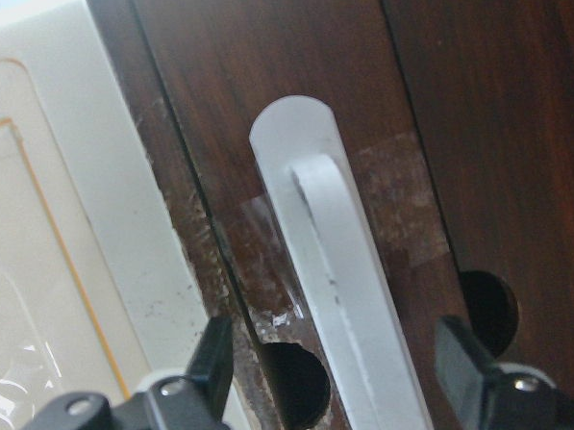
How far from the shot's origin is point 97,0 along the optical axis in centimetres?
14.6

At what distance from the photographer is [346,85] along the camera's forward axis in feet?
0.51

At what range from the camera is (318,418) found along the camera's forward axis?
170 mm

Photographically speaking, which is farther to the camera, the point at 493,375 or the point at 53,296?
the point at 53,296

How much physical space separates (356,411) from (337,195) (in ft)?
0.28

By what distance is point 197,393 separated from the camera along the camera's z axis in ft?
0.33

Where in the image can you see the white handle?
(322,263)

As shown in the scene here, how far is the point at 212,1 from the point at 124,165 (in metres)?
0.06

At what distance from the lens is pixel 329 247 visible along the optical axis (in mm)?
124

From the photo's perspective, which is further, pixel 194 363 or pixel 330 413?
pixel 330 413

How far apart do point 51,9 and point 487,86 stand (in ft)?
0.49

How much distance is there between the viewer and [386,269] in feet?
0.54

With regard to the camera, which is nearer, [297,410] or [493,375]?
[493,375]

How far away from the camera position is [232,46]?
0.490ft

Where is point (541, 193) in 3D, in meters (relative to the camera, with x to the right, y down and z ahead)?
(0.094, -0.008, 0.163)

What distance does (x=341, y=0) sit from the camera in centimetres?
15.0

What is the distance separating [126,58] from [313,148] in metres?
0.07

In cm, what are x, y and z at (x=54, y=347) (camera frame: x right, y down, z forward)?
(-8.5, 4.8, 16.7)
